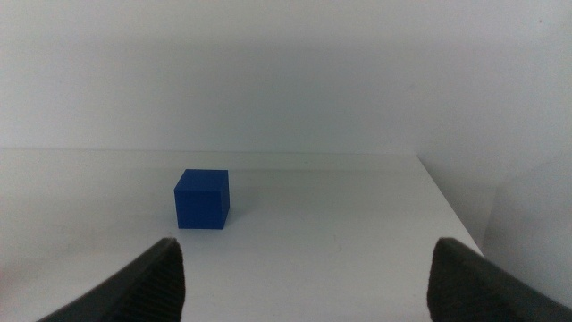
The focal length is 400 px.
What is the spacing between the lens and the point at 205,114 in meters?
0.633

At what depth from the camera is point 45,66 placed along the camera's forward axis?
0.604m

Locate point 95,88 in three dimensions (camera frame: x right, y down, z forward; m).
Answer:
(-0.282, -0.113, 0.618)

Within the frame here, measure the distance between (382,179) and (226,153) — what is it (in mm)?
251

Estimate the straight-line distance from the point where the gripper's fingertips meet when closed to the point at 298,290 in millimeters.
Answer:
270

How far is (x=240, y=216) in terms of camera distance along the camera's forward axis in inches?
19.29

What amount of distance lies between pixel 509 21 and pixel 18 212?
69.4 centimetres

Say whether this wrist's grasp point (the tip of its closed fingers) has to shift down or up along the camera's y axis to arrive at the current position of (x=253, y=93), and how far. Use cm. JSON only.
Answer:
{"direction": "up", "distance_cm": 13.9}

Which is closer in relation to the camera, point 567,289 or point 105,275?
point 105,275

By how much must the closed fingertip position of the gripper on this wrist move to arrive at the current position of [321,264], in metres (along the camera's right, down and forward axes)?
(0.034, 0.070, 0.289)

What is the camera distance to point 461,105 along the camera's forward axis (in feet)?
2.039

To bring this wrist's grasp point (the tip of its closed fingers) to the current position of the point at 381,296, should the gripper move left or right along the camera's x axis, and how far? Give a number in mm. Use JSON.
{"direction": "right", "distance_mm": 84}

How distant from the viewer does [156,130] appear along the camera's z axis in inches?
25.42

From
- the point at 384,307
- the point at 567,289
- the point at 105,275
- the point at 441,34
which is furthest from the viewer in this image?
the point at 441,34

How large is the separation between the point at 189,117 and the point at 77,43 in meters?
0.188

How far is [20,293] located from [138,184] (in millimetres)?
218

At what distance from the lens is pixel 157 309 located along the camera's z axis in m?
0.099

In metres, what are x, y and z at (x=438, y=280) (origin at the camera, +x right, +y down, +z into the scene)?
(0.044, 0.033, 0.113)

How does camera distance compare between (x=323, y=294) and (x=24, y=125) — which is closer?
(x=323, y=294)

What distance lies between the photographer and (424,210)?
50.6 centimetres

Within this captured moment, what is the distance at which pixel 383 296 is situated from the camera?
368mm

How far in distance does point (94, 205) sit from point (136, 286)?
466 mm

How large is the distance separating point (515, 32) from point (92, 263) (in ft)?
2.030

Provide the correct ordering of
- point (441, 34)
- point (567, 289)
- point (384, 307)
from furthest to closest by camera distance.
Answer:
1. point (441, 34)
2. point (567, 289)
3. point (384, 307)

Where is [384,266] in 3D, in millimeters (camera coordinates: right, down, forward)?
(105, 104, 406)

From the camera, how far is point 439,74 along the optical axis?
0.603 meters
